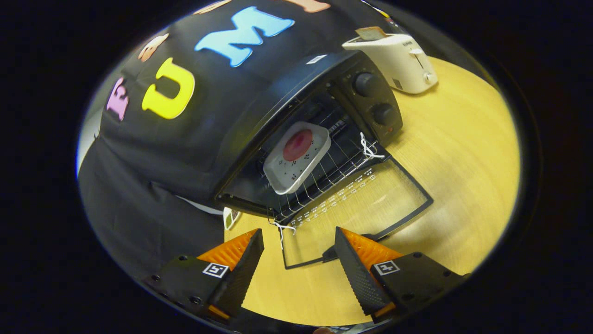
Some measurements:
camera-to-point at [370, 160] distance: 21.8 cm
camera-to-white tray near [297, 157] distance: 28.9 cm
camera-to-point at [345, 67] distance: 12.3 cm
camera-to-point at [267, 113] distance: 16.6 cm
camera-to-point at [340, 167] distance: 23.5 cm
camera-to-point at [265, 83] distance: 47.4 cm
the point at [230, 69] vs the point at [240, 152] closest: The point at [240, 152]
